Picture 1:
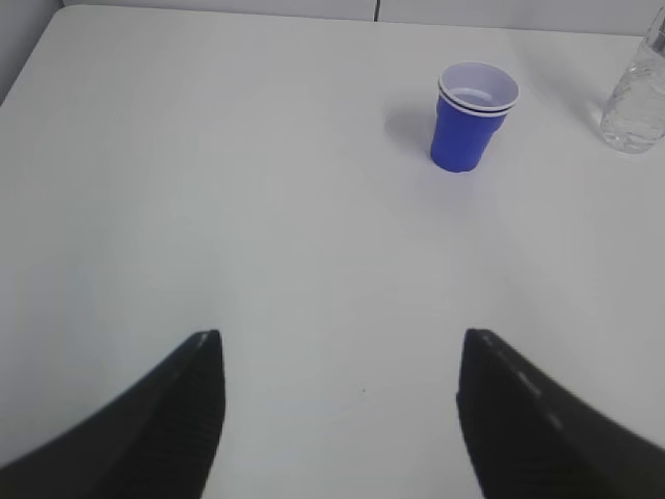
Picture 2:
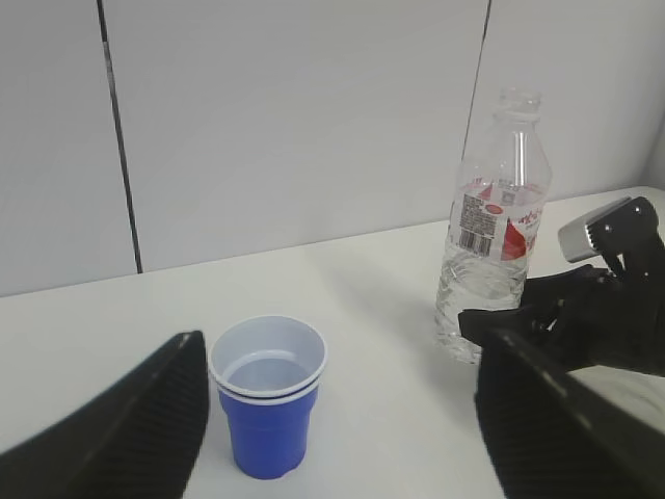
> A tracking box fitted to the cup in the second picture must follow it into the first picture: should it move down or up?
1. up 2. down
1. up
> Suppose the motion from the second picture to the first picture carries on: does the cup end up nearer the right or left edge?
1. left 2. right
2. right
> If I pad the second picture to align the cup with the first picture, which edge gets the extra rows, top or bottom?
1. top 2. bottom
2. bottom
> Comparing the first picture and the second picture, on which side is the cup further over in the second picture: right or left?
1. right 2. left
2. left
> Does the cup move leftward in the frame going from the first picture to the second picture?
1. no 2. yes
2. yes
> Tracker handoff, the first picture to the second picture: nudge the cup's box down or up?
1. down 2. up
1. down
